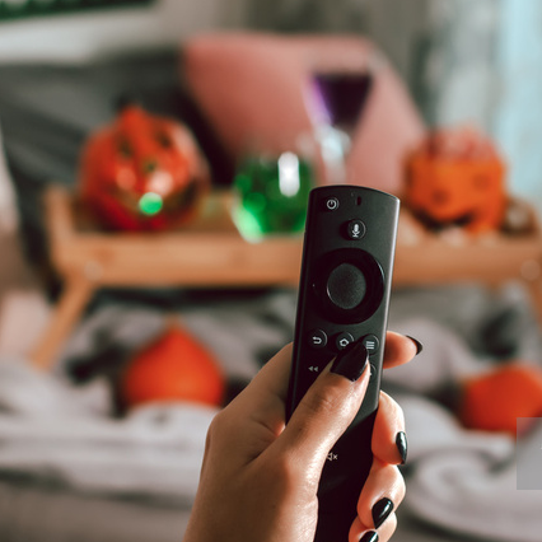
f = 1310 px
The estimated depth of the wooden tray table from the camera is 111.4 cm.
The green glass jar sits 113.0 cm from the camera.
Seen from the camera, point (64,361) lies at a depth of 108.9 cm.
Between the wine glass at (339,107) and the pink pillow at (276,97), the distance is 32.6 cm.
Along the camera's viewing axis, the pink pillow at (276,97) is 148.0 cm out.
